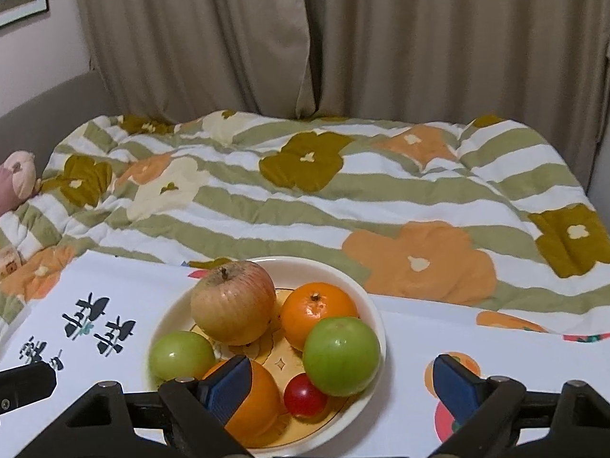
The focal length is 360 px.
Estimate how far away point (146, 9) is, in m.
1.004
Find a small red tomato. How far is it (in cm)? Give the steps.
Pixel: (304, 399)
Edges: (287, 383), (318, 414)
Size in pixels = √((318 - 287)² + (414 - 383)²) = 44 px
Real size ≈ 3.1 cm
Depth = focal length · real size / size in pixels = 360 · 3.1 / 44 = 25.4 cm
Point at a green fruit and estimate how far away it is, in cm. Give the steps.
Pixel: (340, 354)
Edges: (341, 317), (341, 396)
Size in pixels = 396 - 317 = 79 px
Real size ≈ 5.3 cm
Depth = focal length · real size / size in pixels = 360 · 5.3 / 79 = 24.2 cm
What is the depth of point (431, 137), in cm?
100.9
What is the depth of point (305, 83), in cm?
103.5
